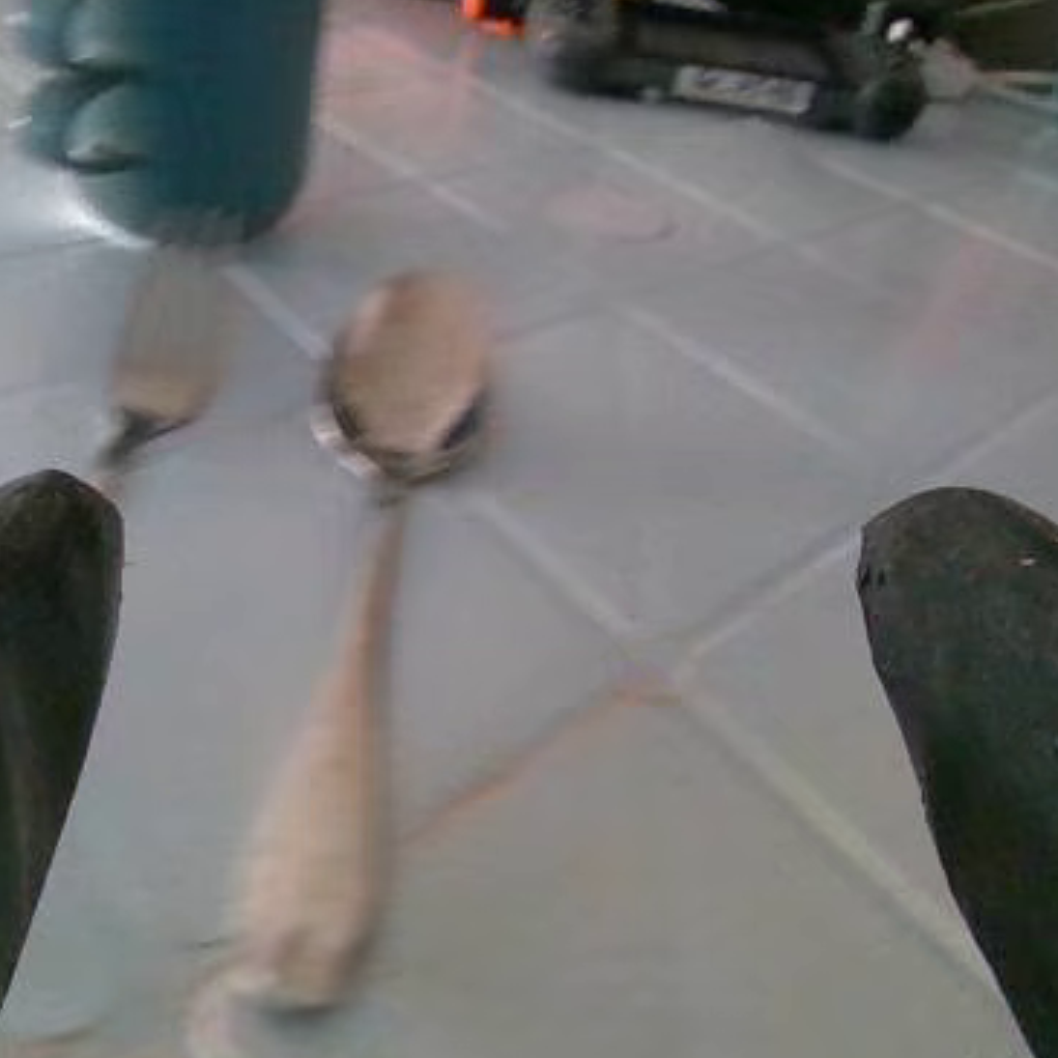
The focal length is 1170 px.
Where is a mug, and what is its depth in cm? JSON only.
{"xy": [172, 47], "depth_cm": 30.8}
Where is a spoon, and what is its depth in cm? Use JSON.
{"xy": [357, 621], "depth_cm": 21.9}
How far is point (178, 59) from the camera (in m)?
0.310
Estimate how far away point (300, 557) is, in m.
0.233
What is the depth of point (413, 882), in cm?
17.1
